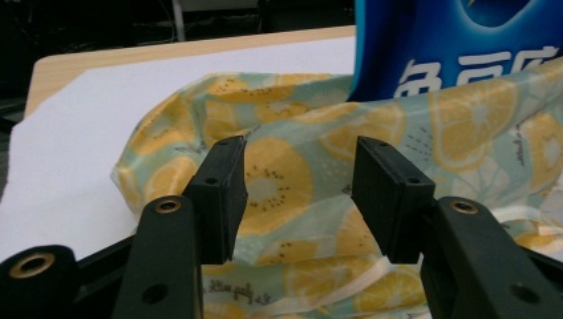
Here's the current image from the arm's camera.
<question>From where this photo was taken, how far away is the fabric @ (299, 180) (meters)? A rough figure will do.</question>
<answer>0.14 meters</answer>
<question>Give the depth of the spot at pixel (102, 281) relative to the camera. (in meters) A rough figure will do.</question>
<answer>0.06 meters</answer>
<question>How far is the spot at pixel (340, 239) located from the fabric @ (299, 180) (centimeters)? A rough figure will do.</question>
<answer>3 centimeters</answer>
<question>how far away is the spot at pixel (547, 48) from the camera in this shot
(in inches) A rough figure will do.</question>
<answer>6 inches</answer>
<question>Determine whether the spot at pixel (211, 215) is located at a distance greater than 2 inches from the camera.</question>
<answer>Yes</answer>
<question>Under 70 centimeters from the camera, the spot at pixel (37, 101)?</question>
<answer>Yes</answer>
